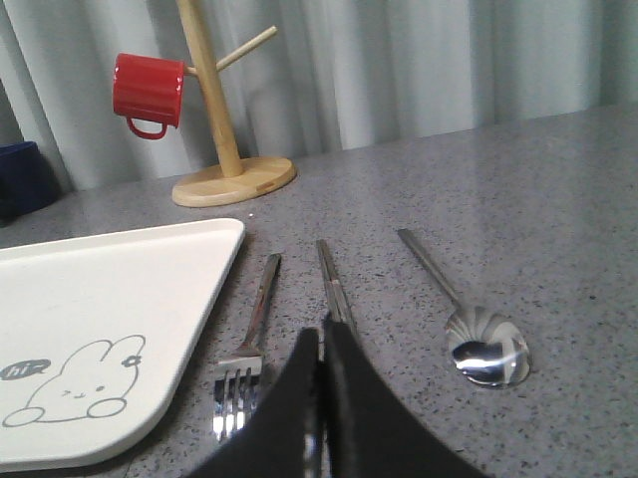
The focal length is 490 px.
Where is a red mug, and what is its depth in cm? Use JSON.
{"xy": [147, 84], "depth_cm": 49.9}
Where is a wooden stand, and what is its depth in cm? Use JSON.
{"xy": [237, 179], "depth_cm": 57.0}
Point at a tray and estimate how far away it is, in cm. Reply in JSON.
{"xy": [105, 313], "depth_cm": 35.1}
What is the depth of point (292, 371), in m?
0.09
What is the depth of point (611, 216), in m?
0.36
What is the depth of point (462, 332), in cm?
26.0
